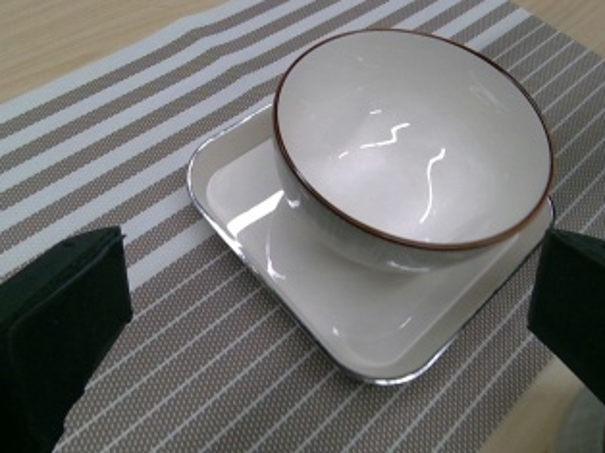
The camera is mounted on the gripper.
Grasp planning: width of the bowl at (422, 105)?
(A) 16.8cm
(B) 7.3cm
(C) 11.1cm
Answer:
C
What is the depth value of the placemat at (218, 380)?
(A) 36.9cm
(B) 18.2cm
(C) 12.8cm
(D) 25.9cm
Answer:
B
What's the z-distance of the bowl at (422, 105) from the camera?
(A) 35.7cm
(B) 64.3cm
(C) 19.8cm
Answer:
C
